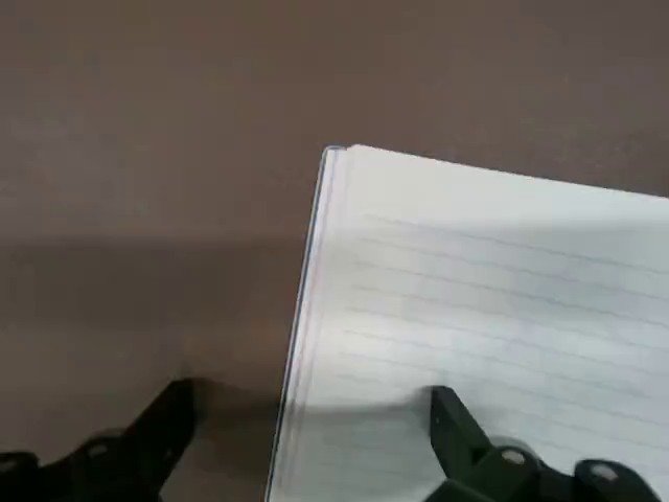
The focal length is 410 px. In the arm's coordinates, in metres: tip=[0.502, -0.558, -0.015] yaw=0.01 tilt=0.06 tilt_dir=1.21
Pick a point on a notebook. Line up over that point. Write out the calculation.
Notebook: at (512, 290)
Where the gripper would land: (314, 388)
Error right in the picture ≈ 0.067 m
Error up in the picture ≈ 0.040 m
Picture right, in the arm's axes = (cos(yaw), sin(yaw)) = (cos(0.01), sin(0.01)) = (1.000, 0.010)
Picture up, in the arm's axes = (-sin(yaw), cos(yaw)) = (-0.010, 1.000)
Move = error right * picture right + error up * picture up = 0.067 * (1.000, 0.010) + 0.040 * (-0.010, 1.000) = (0.067, 0.041) m
Target = tip + move = (0.502, -0.558) + (0.067, 0.041) = (0.569, -0.517) m
Distance to move = sqrt(0.067^2 + 0.041^2) = 0.079 m
Lined up before the move (within 0.02 m)? 0.079 >= 0.02, so no
